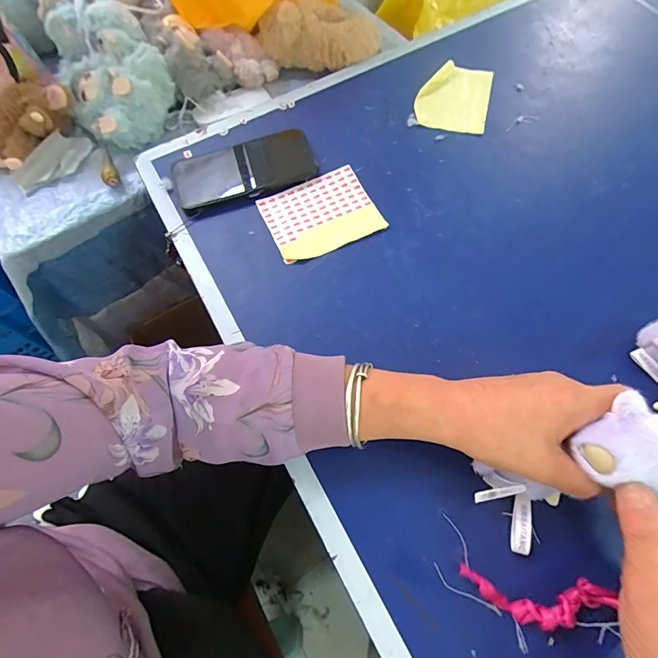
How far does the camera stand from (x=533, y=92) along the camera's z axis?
508 mm

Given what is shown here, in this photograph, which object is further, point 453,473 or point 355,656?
point 355,656

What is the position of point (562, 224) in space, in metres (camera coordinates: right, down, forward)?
(0.253, -0.113, 0.419)

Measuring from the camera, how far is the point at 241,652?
12.83 inches

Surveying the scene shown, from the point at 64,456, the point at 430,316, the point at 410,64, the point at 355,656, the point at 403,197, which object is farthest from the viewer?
the point at 355,656

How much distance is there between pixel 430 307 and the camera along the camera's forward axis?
1.264 feet

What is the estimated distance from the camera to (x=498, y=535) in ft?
0.976

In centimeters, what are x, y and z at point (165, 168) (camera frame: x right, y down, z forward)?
(-19.8, -19.5, 47.0)

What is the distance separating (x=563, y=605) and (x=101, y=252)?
0.612 meters

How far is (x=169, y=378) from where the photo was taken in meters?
0.290

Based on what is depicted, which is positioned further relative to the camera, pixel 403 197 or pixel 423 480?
pixel 403 197

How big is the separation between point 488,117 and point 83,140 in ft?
1.774

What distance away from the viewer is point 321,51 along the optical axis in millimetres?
532

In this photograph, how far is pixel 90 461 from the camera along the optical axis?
245mm

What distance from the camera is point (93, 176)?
499mm

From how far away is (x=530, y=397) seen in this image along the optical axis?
265 mm

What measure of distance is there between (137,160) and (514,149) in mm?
458

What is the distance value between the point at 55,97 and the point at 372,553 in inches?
25.03

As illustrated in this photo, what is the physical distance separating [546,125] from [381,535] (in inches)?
19.91

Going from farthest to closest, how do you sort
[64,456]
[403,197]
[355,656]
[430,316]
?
[355,656]
[403,197]
[430,316]
[64,456]

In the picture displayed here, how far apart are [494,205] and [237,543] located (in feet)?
1.585

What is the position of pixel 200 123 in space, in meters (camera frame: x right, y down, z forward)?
(-0.175, -0.279, 0.527)
